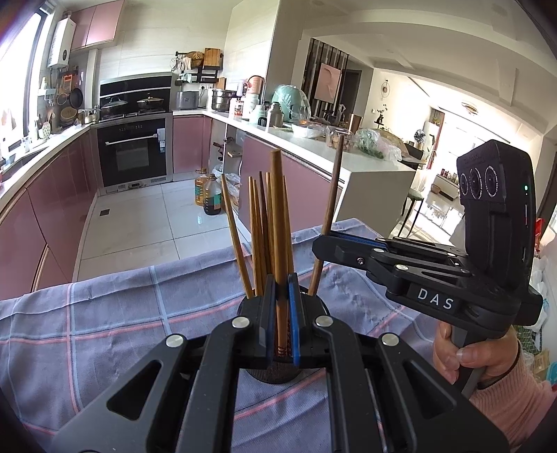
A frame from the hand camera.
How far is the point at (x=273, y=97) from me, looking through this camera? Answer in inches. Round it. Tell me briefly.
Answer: Looking through the camera, the point at (x=273, y=97) is about 59 in away.
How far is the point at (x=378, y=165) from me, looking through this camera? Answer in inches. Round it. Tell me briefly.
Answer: Looking through the camera, the point at (x=378, y=165) is about 35 in away.
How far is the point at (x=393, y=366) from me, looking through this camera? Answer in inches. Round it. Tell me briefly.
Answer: Looking through the camera, the point at (x=393, y=366) is about 2 in away.
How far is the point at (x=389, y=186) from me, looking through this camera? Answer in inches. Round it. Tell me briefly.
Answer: Looking through the camera, the point at (x=389, y=186) is about 35 in away.
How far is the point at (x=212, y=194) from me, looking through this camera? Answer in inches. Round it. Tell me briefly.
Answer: Looking through the camera, the point at (x=212, y=194) is about 69 in away.
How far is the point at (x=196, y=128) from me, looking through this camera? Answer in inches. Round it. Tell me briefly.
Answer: Looking through the camera, the point at (x=196, y=128) is about 78 in away.
